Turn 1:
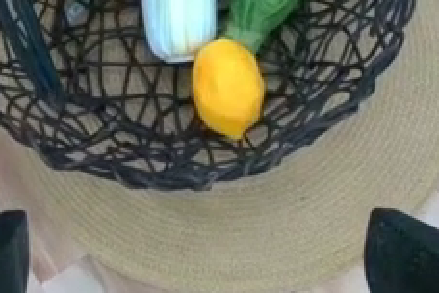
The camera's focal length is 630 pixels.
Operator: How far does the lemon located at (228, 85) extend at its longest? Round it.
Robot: Approximately 0.07m.
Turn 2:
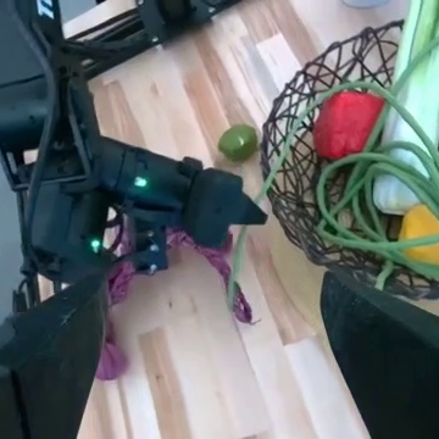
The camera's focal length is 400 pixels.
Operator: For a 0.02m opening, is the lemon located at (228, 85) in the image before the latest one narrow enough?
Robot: No.
